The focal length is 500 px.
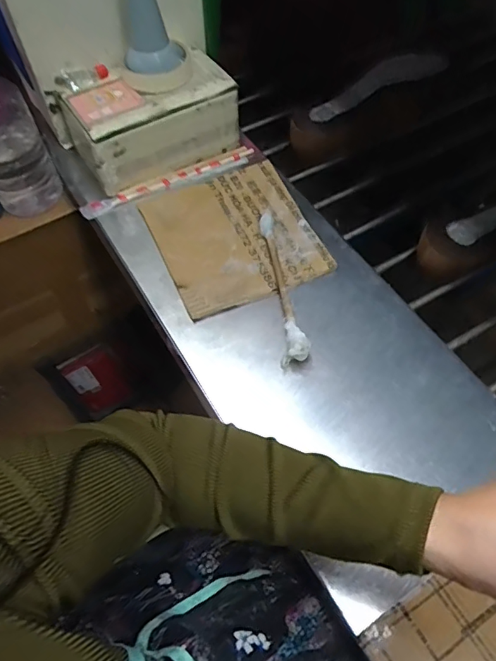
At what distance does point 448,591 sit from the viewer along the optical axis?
39.2cm

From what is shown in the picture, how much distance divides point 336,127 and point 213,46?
201 mm

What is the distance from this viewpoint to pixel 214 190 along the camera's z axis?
2.082ft

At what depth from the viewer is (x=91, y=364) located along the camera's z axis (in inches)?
43.71

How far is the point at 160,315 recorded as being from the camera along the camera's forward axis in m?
0.53

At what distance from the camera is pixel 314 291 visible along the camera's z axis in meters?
0.55

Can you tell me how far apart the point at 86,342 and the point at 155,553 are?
0.65m

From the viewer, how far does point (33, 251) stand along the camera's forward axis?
2.492 ft

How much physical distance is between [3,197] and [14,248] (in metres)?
0.08

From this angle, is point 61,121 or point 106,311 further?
point 106,311

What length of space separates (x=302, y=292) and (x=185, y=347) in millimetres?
141

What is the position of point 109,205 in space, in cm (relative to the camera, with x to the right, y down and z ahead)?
(-17.5, -15.8, 63.7)

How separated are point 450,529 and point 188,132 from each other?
1.781 feet

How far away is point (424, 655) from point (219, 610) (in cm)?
16.0

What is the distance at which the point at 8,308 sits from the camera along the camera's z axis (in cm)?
83.6

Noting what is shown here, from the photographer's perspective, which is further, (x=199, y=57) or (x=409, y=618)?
(x=199, y=57)

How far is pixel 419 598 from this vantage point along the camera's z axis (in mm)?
391

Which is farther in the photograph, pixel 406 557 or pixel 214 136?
pixel 214 136

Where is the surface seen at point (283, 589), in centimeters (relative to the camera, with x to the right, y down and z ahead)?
(3.1, 22.2, 43.0)

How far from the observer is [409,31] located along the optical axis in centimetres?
80.2

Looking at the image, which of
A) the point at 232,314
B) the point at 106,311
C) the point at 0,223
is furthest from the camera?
the point at 106,311

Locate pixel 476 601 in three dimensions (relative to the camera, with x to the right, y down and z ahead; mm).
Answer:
(175, 209, 386)

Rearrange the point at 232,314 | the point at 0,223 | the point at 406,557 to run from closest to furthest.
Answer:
the point at 406,557 → the point at 232,314 → the point at 0,223
